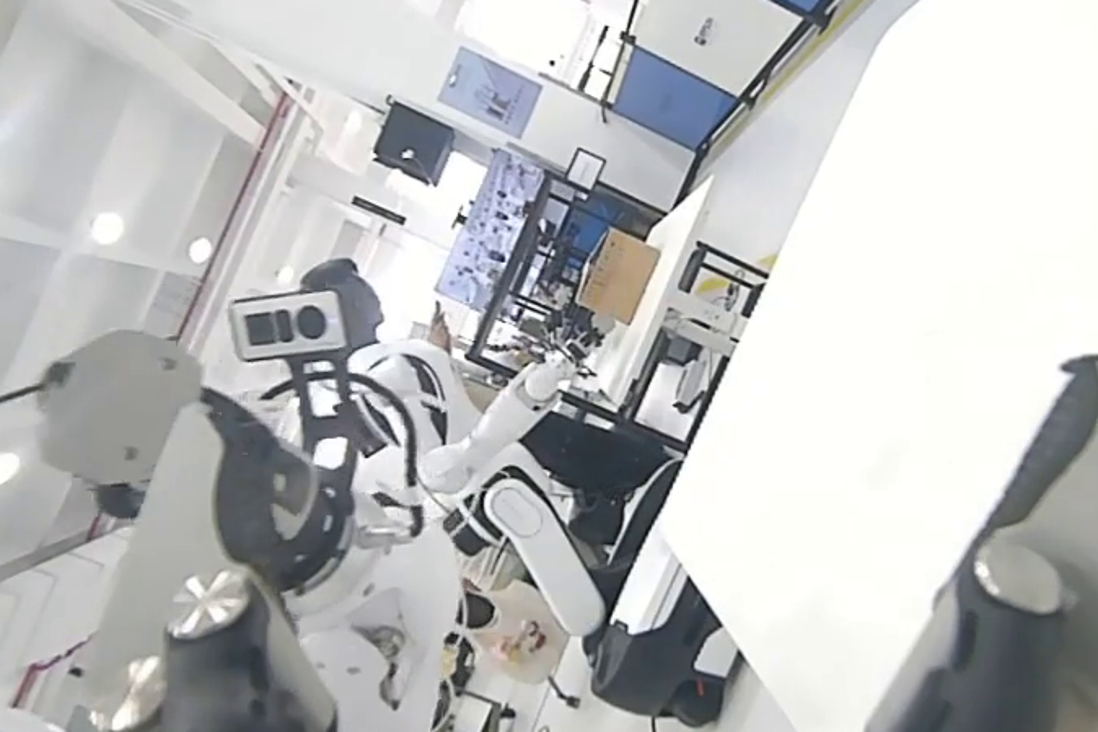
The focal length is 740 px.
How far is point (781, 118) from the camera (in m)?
3.546
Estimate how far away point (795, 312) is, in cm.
66.3
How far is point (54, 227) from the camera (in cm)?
482.0
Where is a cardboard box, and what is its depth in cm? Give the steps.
Location: (616, 277)
Opposite edges: (600, 315), (634, 237)
Apparent size = √((634 - 600)² + (315 - 237)²) = 85 px
True size ≈ 22.4 cm
Distance from the camera = focal length × true size / apparent size = 740 × 22.4 / 85 = 195.0 cm
